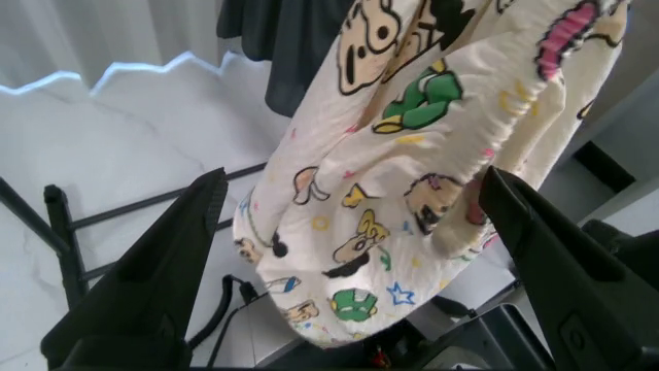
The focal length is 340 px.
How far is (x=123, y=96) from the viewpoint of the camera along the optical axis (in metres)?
1.104

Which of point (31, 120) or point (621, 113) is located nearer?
point (31, 120)

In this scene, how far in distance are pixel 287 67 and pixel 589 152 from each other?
1448 millimetres

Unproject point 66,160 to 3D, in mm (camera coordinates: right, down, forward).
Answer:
(-733, -78, 930)

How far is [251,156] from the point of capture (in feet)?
3.546

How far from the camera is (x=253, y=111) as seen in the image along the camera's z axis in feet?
3.928

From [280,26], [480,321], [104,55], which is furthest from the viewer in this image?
[104,55]

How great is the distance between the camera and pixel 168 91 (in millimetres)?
1163

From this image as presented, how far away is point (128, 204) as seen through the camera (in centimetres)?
88.8

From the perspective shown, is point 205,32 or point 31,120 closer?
point 31,120

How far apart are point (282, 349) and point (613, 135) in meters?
1.561

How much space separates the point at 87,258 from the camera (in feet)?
2.590

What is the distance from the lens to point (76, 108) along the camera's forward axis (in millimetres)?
1037

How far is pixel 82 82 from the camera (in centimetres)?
107.6

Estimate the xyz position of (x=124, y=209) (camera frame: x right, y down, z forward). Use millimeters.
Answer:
(-536, 58, 876)

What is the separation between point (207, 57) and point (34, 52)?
1.654 ft

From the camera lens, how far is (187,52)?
1.247 meters

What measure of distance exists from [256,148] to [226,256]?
38.6cm

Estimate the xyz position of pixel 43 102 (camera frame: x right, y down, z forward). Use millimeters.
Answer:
(-876, -263, 1022)

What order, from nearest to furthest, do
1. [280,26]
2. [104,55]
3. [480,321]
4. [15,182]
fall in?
[480,321] < [280,26] < [15,182] < [104,55]

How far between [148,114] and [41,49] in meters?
0.337

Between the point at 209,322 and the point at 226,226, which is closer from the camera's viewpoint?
the point at 209,322

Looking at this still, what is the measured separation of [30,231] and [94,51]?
1.960 feet
